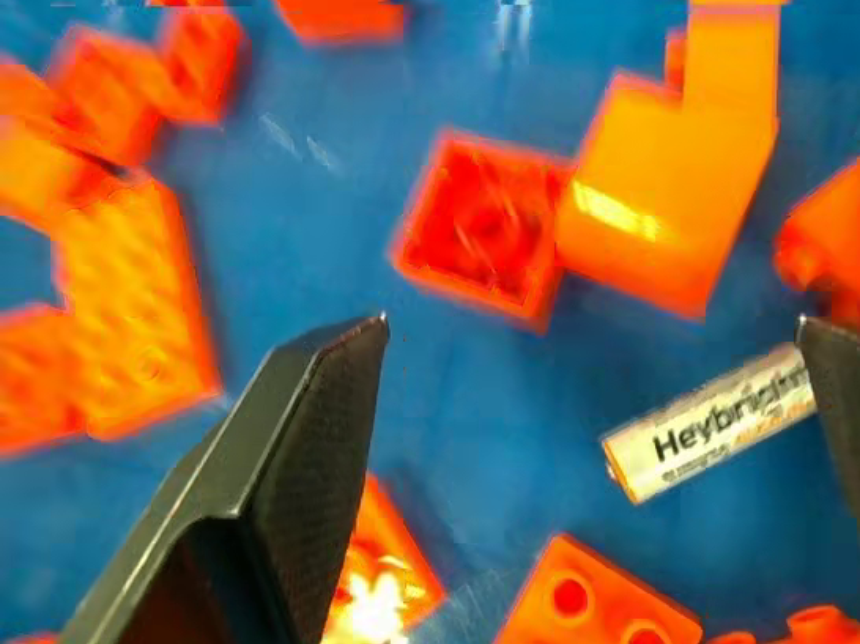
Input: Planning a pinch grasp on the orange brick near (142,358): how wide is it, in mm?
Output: 32 mm
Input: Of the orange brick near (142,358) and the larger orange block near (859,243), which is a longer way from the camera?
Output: the orange brick
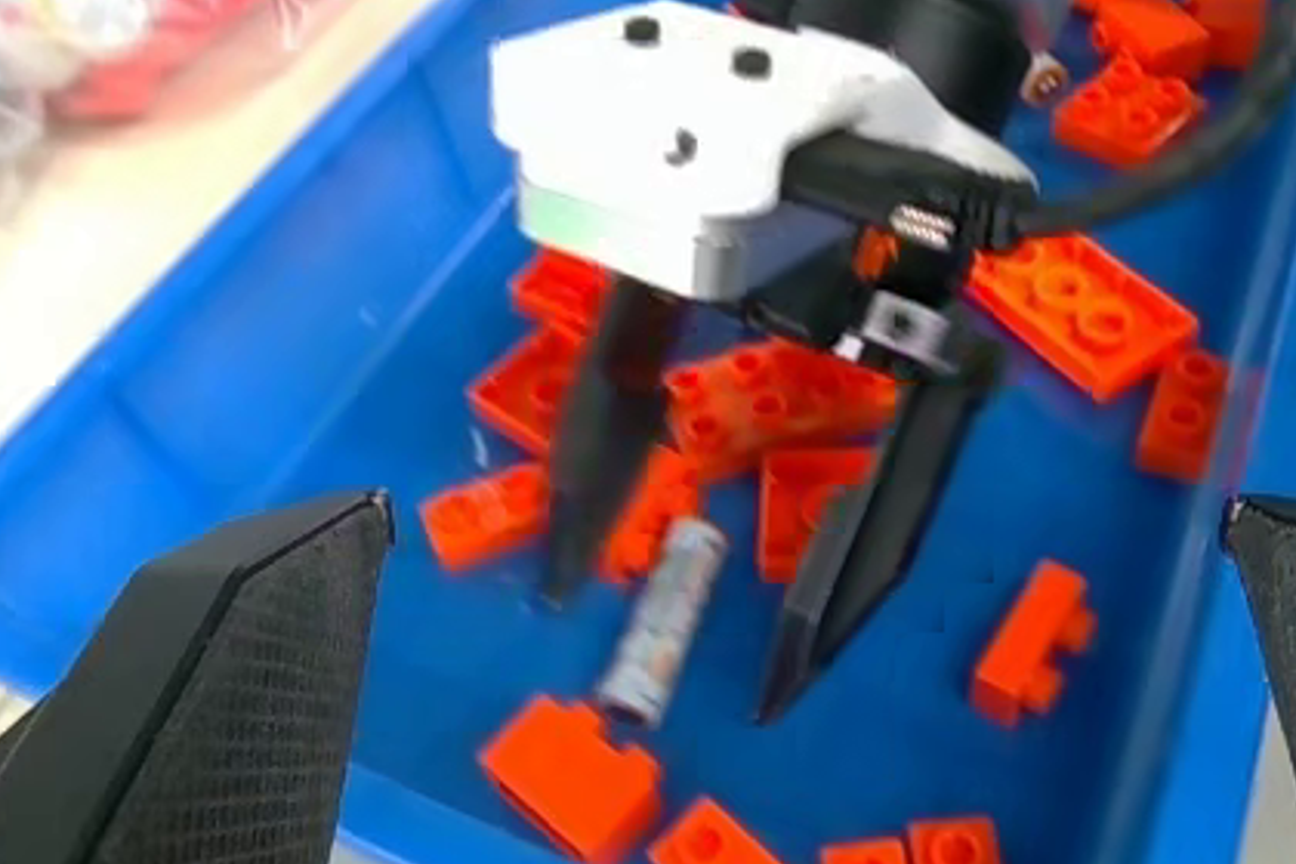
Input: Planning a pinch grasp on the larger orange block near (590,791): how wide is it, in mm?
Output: 20 mm
